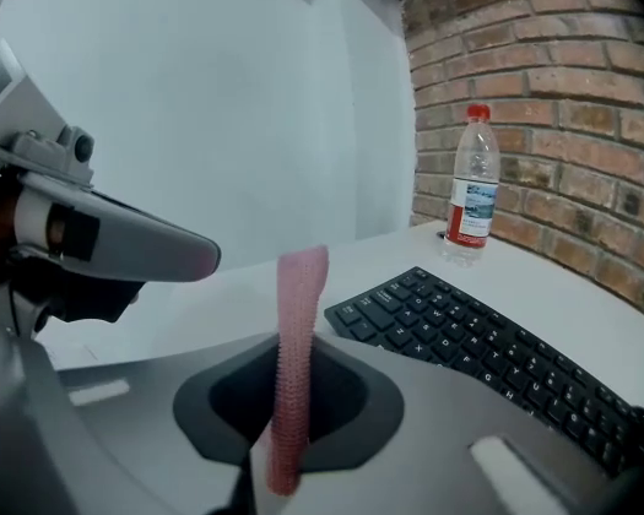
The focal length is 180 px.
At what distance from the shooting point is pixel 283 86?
14.23 inches

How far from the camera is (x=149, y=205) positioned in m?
0.333

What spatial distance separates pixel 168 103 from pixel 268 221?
1.318 feet

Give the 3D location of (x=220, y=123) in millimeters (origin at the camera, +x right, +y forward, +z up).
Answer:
(-239, 337, 325)

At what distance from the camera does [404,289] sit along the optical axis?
0.173 metres

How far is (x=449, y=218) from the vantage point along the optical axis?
249mm

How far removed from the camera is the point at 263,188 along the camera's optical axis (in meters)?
0.428

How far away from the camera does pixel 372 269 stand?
0.871ft

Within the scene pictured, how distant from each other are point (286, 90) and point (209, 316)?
0.543 m

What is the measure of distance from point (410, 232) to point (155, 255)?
0.422 metres

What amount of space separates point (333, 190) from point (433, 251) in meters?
0.306

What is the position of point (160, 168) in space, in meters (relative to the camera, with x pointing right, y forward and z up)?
(-0.388, 0.315, 0.212)

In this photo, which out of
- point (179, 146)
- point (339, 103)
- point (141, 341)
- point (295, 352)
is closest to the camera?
point (295, 352)

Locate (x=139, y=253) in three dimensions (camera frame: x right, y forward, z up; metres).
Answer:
(-0.078, 0.057, 0.000)

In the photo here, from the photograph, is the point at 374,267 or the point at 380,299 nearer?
the point at 380,299

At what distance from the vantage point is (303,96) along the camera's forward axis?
0.388 m

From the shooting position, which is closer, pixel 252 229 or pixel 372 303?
pixel 372 303

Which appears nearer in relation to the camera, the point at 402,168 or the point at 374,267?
the point at 374,267

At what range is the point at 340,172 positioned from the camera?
1.557ft

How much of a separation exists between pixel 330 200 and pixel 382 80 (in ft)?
1.181

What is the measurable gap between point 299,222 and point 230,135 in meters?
0.292

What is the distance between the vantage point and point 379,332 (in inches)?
5.28

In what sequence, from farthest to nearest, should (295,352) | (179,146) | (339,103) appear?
(339,103)
(179,146)
(295,352)
